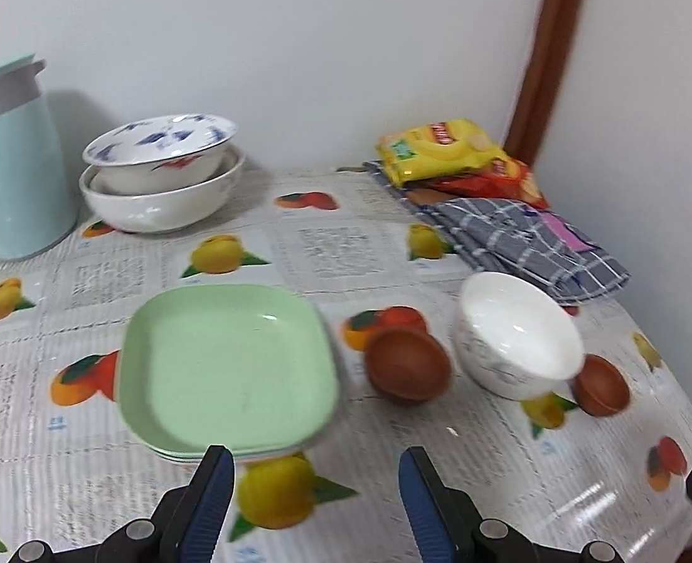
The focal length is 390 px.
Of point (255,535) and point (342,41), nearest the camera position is point (255,535).
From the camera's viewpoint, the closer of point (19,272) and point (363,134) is point (19,272).
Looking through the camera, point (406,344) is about 0.306 m away.
